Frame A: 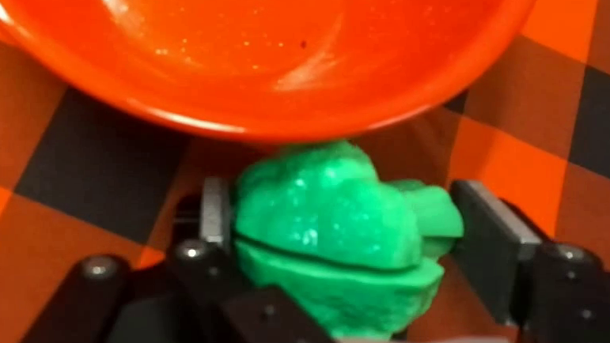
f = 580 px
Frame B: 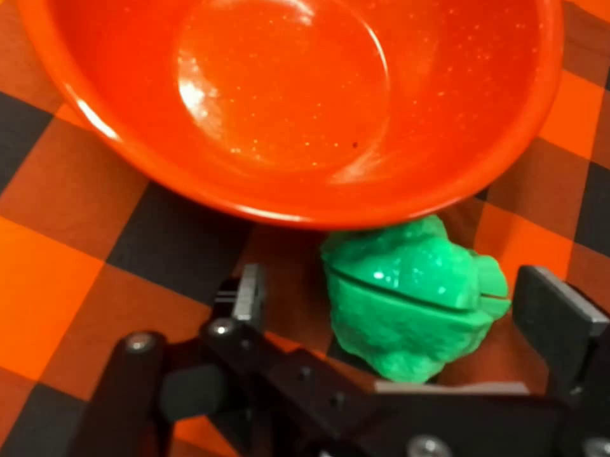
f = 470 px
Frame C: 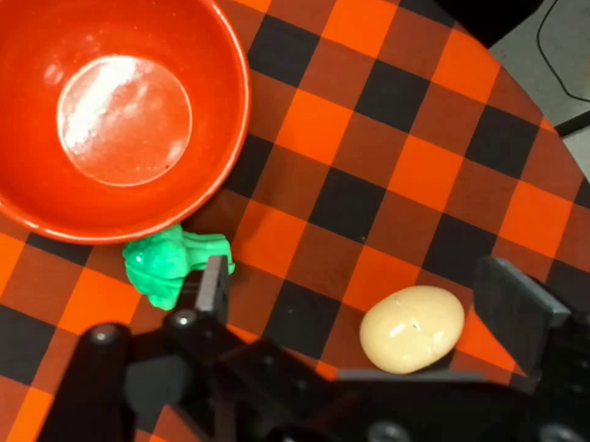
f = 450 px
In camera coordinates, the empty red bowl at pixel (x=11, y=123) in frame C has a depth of ten inches.
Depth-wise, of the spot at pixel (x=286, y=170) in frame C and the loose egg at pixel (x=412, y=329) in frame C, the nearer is the loose egg at pixel (x=412, y=329) in frame C.
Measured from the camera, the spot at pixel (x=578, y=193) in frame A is eight inches away.
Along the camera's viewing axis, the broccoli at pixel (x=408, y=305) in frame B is five inches out.
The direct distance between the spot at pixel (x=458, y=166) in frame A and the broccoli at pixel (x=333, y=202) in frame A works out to three inches.
